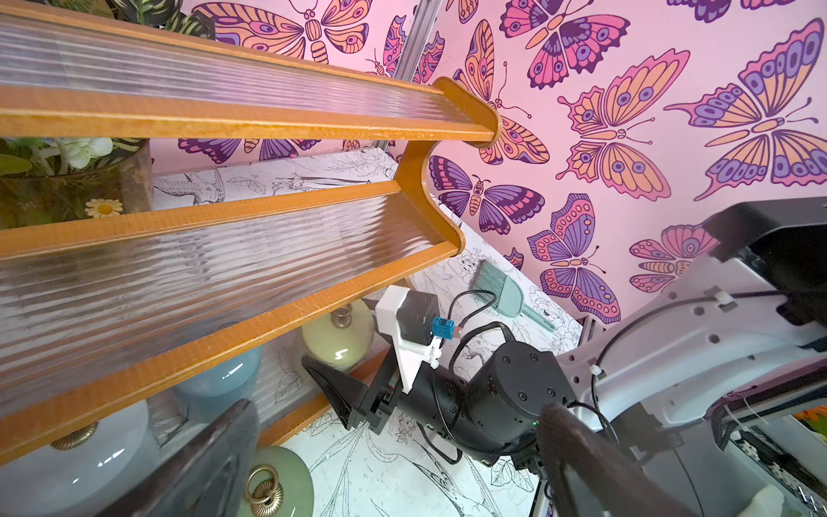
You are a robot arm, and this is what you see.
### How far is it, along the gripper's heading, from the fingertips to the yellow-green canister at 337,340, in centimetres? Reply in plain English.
Counting only the direction the gripper points, the yellow-green canister at 337,340 is ahead of the jaw tips by 16.0 cm.

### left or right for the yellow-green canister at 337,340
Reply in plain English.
With the gripper as reference, the yellow-green canister at 337,340 sits to the left.

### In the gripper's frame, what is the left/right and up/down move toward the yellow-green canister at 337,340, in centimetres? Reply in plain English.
In the gripper's own frame, pointing the fingers straight at the yellow-green canister at 337,340 calls for a shift of 6.2 cm left and 11.5 cm down.

